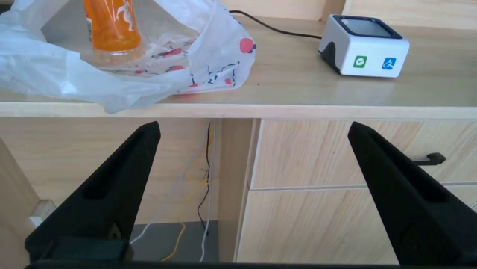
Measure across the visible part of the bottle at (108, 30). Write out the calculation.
Actual span ≈ 6.4 cm
Edges: (89, 34), (136, 25)
Span in pixels = √((136 - 89)² + (34 - 25)²) = 48 px
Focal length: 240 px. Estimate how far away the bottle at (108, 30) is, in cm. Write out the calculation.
Depth = focal length × actual span / span in pixels = 240 × 6.4 / 48 = 32.0 cm
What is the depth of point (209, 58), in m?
0.284
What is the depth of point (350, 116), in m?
0.311
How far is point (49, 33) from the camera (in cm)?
33.5
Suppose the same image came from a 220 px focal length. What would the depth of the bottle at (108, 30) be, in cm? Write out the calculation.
Depth = focal length × actual span / span in pixels = 220 × 6.4 / 48 = 29.3 cm
